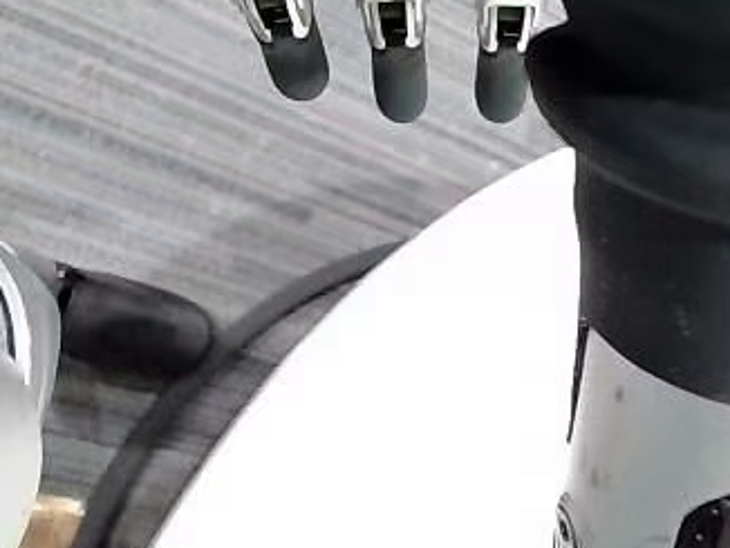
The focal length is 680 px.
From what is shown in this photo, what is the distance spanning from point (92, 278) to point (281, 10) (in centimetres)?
45.3

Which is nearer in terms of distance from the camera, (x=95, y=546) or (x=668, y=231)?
(x=668, y=231)

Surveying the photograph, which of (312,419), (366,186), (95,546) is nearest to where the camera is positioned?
(312,419)

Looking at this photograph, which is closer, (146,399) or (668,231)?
(668,231)

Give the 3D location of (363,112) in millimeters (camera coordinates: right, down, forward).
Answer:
(1, -164, 696)

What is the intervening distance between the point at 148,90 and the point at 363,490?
0.49 meters

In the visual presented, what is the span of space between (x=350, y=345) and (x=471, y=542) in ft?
0.32

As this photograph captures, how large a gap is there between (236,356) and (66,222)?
0.18 meters

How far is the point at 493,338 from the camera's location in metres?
0.28

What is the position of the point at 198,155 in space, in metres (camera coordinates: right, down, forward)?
(-0.147, -0.107, 0.644)

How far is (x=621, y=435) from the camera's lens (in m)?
0.08

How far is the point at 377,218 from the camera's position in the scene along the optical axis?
689mm

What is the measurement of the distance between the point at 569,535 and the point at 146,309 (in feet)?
1.71

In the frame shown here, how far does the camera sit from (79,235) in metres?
0.61

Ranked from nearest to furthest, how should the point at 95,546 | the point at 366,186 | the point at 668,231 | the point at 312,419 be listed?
the point at 668,231
the point at 312,419
the point at 95,546
the point at 366,186

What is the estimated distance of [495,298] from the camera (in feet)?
0.92

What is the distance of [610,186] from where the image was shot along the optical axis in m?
0.07

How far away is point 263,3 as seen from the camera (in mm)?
166

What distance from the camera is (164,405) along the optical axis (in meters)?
0.61

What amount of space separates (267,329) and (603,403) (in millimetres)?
574

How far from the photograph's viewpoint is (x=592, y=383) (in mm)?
81

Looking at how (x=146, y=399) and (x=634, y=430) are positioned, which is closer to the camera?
(x=634, y=430)

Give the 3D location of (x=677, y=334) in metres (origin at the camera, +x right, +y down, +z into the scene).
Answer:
(0.033, 0.006, 0.068)
